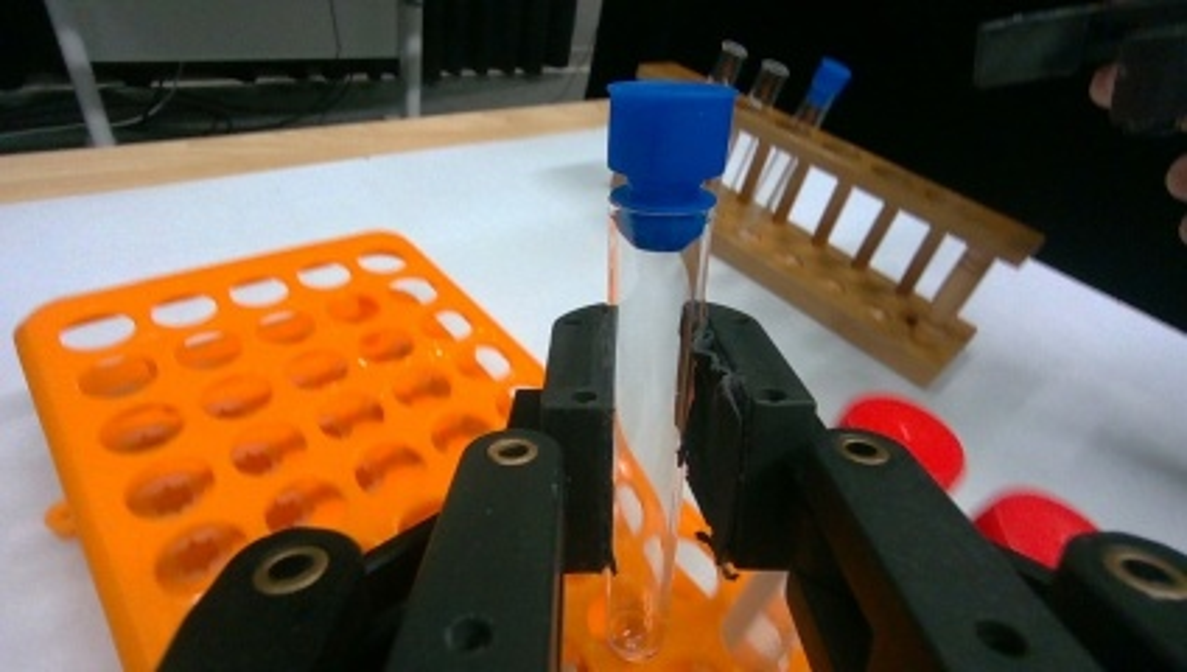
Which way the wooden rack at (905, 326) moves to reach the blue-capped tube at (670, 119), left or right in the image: left.
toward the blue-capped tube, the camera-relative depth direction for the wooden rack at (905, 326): closer
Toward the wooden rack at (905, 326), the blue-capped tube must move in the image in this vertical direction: down.
